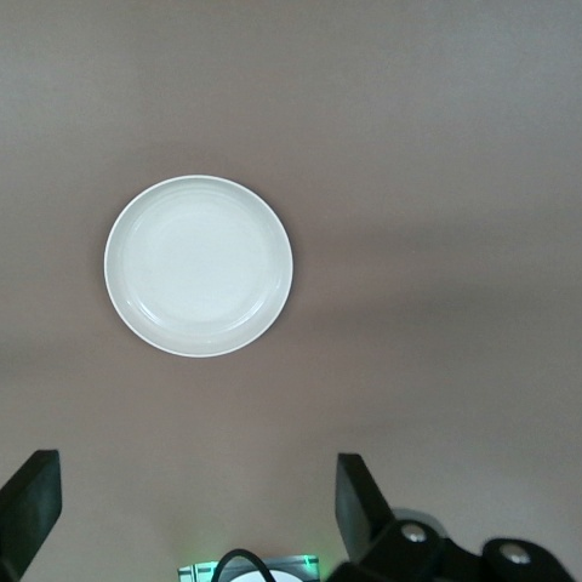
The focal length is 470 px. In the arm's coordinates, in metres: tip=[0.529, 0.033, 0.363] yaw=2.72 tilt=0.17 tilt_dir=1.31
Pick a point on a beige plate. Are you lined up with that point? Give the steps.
Beige plate: pixel (198, 266)
Going straight down, the gripper lands at: (210, 256)
Gap right in the picture ~ -0.014 m
Gap up in the picture ~ -0.011 m
Picture right, in the arm's axes = (cos(yaw), sin(yaw)) = (cos(2.72), sin(2.72)) = (-0.912, 0.409)
Picture up, in the arm's axes = (-sin(yaw), cos(yaw)) = (-0.409, -0.912)
Move = gap right * picture right + gap up * picture up = -0.014 * (-0.912, 0.409) + (-0.011) * (-0.409, -0.912) = (0.017, 0.004) m
Target = tip + move = (0.529, 0.033) + (0.017, 0.004) = (0.546, 0.037) m
Distance to move = sqrt(0.017**2 + 0.004**2) = 0.017 m
Lined up (within 0.02 m)? 0.017 < 0.02, so yes
